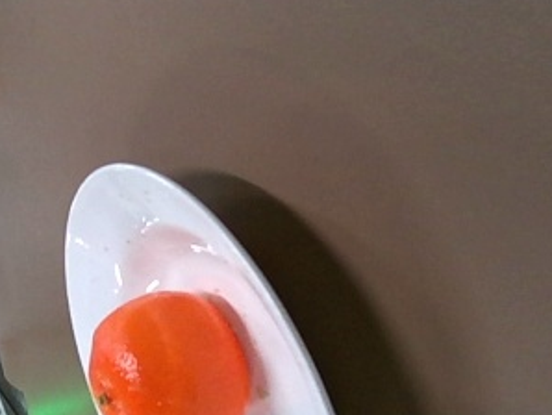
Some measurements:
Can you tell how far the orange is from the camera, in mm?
Its depth is about 275 mm.

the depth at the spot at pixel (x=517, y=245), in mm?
Estimated at 193 mm.

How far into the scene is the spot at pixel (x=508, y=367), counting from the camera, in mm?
Roughly 206 mm.

